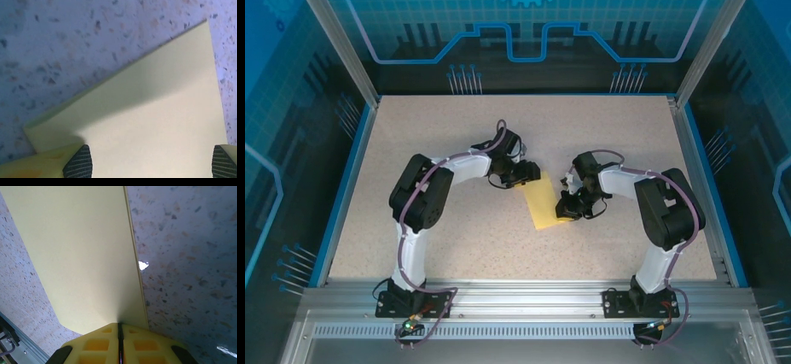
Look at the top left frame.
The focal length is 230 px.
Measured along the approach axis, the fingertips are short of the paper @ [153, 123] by 21mm.
